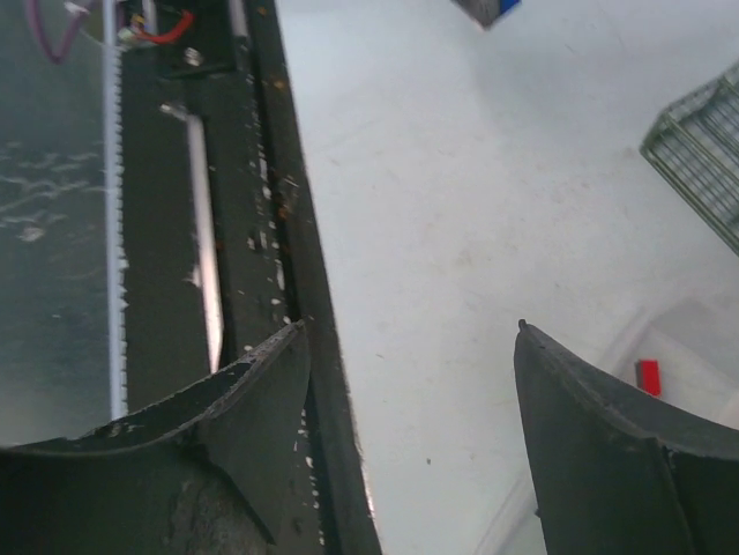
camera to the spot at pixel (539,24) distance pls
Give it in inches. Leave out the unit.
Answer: 18.1
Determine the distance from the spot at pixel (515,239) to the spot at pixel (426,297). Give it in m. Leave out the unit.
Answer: 0.085
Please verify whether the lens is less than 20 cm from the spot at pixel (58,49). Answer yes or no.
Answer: No.
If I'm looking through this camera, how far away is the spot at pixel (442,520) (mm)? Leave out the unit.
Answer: 315
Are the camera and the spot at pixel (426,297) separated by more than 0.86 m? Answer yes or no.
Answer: No.
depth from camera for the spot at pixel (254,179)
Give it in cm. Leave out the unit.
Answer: 42.0
